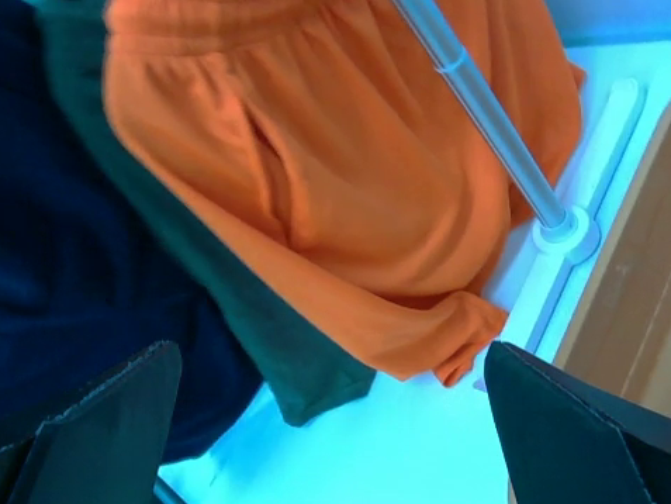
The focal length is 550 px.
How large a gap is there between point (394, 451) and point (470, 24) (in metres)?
0.398

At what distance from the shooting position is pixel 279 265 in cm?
37.5

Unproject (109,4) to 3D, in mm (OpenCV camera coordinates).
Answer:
(-122, -132, 301)

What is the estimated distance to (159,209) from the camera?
0.397 meters

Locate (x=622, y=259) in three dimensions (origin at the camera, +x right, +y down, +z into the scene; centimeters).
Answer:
(18.6, 0.5, 35.6)

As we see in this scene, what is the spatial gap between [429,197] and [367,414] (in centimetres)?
25.1

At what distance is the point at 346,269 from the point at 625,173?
0.321 meters

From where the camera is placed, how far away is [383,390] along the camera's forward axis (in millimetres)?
586

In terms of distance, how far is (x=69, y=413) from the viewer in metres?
0.091

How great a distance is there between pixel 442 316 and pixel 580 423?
40.5cm

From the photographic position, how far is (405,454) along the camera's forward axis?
0.534 metres

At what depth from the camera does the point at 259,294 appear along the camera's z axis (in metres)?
0.464

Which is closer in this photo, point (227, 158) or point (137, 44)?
point (137, 44)

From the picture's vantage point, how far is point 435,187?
1.543 feet

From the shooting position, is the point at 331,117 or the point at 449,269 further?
the point at 449,269

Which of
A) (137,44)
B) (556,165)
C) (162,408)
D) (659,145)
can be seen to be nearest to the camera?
(162,408)

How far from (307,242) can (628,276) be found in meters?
0.218

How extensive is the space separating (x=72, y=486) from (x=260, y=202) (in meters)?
0.273

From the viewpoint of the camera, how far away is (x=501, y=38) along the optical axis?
500mm

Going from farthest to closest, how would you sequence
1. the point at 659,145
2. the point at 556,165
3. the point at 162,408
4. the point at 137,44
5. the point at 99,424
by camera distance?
the point at 556,165 → the point at 659,145 → the point at 137,44 → the point at 162,408 → the point at 99,424

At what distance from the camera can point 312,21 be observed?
0.358 m

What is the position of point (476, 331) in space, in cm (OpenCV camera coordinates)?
(13.4, 7.6, 52.2)

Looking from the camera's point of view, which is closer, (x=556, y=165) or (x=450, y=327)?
(x=450, y=327)
